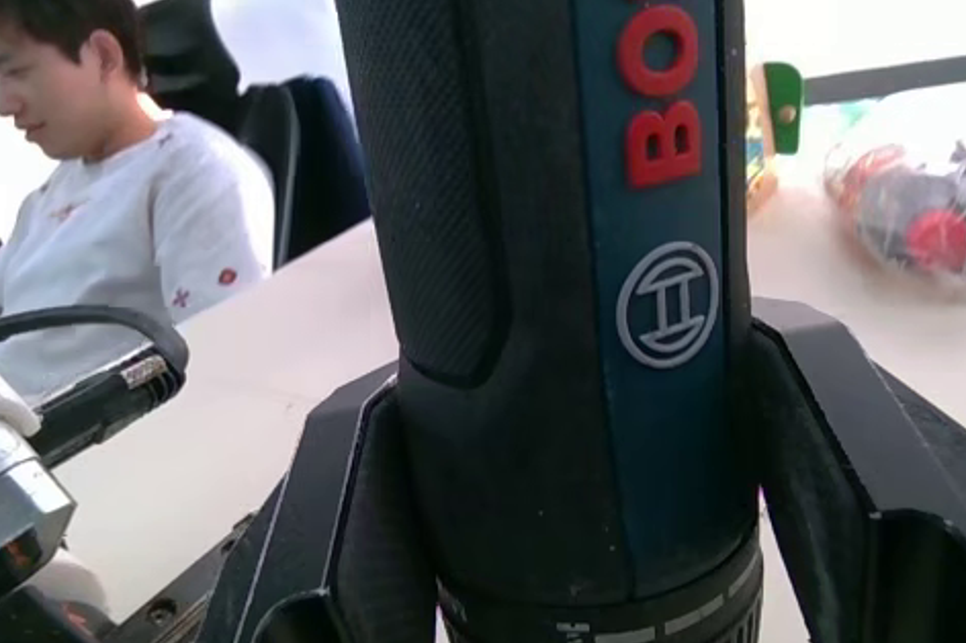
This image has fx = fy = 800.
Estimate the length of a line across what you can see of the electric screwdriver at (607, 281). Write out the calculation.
Physical span ≈ 3.3 cm
Edge pixels: (388, 288), (746, 277)
Apparent span = √((746 - 388)² + (288 - 277)²) = 358 px
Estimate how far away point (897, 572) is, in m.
0.060
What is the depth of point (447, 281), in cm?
6.9
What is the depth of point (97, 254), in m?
0.918
